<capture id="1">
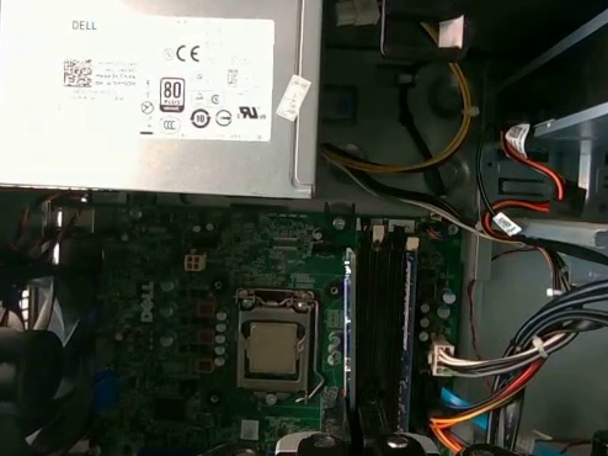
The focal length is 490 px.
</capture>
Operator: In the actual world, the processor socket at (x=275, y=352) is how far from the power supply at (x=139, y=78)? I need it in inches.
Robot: 7.7 in
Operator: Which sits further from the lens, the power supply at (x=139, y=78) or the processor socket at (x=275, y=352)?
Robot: the processor socket
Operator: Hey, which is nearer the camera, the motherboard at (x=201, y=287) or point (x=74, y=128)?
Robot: point (x=74, y=128)
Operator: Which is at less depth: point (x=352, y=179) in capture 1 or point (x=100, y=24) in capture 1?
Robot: point (x=100, y=24) in capture 1
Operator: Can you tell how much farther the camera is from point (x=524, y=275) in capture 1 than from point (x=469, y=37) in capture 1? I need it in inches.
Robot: 6.1 in
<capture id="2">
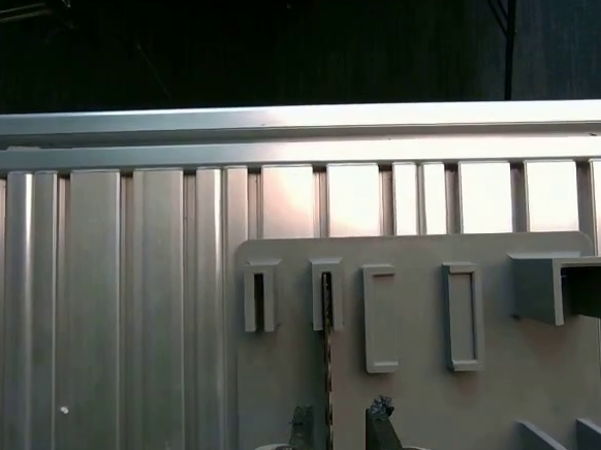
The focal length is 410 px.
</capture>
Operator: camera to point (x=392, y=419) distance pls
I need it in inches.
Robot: 9.0 in
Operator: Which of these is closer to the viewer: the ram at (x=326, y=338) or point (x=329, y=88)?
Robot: the ram at (x=326, y=338)
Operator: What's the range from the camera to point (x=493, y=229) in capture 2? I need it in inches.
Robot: 9.5 in
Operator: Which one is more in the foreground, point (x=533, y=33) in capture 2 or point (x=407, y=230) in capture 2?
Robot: point (x=407, y=230) in capture 2
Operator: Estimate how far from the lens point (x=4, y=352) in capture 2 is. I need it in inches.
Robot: 9.5 in
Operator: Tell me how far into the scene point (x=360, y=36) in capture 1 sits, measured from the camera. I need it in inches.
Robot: 11.2 in
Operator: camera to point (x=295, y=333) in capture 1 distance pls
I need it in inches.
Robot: 12.2 in
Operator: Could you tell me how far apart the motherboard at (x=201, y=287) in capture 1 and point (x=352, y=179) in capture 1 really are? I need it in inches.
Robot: 4.7 in
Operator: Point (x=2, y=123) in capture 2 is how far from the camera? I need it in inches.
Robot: 9.9 in
